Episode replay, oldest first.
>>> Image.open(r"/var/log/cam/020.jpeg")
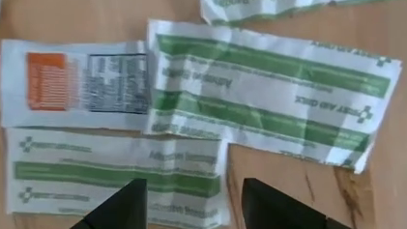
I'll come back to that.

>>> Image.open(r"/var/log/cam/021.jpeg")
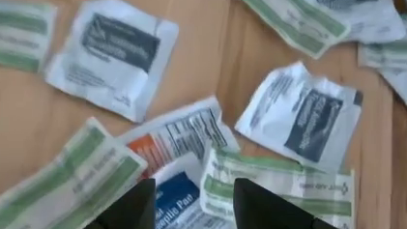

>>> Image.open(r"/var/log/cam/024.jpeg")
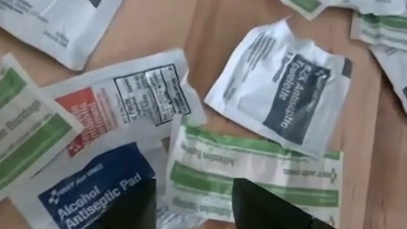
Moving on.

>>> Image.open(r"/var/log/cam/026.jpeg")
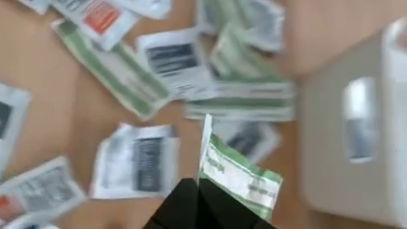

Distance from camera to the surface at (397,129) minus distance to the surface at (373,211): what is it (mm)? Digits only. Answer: 130
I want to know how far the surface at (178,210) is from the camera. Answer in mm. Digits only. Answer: 77
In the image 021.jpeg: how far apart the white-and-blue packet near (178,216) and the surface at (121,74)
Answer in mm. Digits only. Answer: 72
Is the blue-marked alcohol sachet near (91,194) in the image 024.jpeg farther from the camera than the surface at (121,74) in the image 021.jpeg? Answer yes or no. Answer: No
